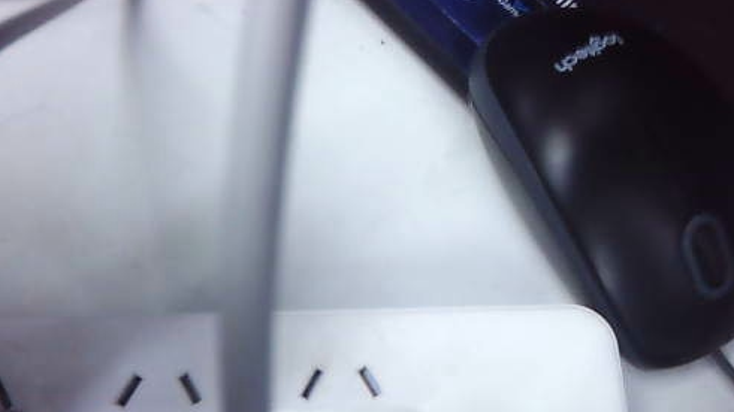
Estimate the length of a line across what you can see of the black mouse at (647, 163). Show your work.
True size ≈ 6.1 cm
Endpoints: (548, 226), (733, 110)
Apparent size = sqrt((733 - 548)^2 + (226 - 110)^2) = 218 px
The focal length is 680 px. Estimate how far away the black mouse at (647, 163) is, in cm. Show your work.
Depth = focal length * true size / apparent size = 680 * 6.1 / 218 = 19.0 cm
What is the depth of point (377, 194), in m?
0.221
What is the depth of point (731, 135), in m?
0.190
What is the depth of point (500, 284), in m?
0.215
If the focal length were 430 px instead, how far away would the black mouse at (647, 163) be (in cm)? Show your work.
Depth = focal length * true size / apparent size = 430 * 6.1 / 218 = 12.0 cm
